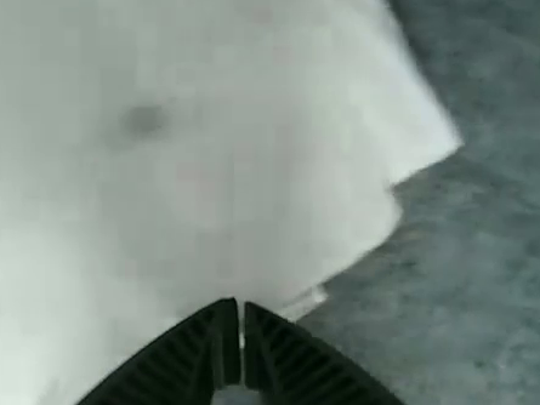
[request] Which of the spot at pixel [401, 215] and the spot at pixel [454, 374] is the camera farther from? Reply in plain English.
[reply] Of the pair the spot at pixel [401, 215] and the spot at pixel [454, 374], the one farther out is the spot at pixel [454, 374].
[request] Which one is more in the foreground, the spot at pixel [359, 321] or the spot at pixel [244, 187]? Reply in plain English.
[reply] Measured from the camera, the closer of the spot at pixel [359, 321] and the spot at pixel [244, 187] is the spot at pixel [244, 187].
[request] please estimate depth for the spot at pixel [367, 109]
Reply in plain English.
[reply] The spot at pixel [367, 109] appears at a camera distance of 5.2 in.
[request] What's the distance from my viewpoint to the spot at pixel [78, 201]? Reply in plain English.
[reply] Relative to the camera, the spot at pixel [78, 201] sits at a depth of 5.5 in.
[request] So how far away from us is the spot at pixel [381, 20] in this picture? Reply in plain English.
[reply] The camera sees the spot at pixel [381, 20] at a depth of 4.8 in.
